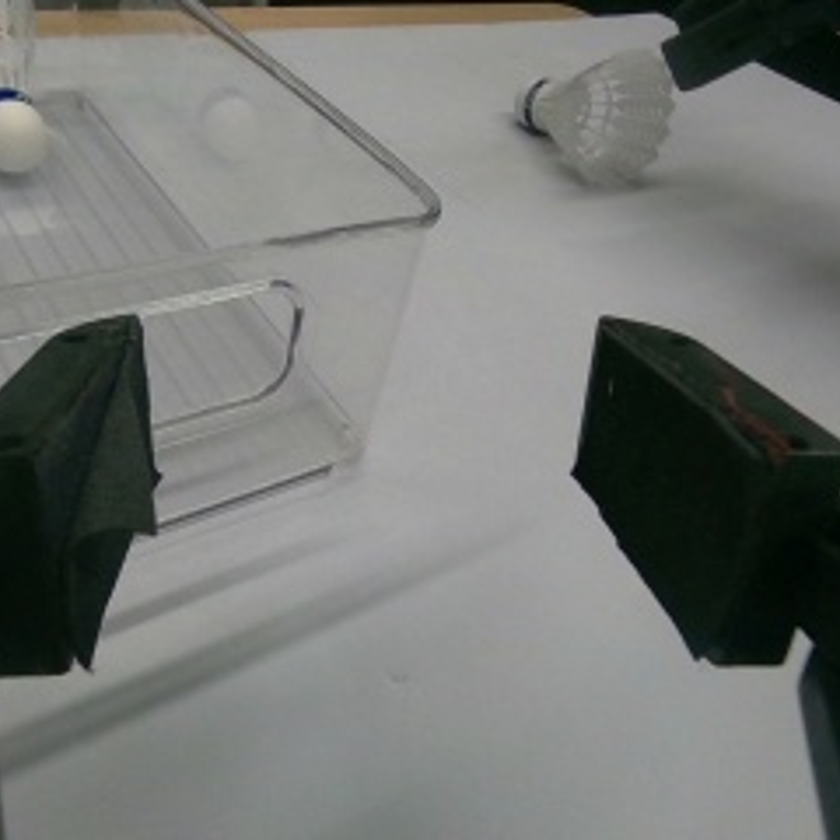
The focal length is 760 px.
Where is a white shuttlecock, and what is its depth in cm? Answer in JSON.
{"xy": [596, 113], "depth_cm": 36.9}
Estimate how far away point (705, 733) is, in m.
0.170
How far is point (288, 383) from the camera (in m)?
0.172
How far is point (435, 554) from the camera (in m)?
0.194
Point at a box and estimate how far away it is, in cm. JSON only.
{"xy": [215, 215], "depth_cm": 28.5}
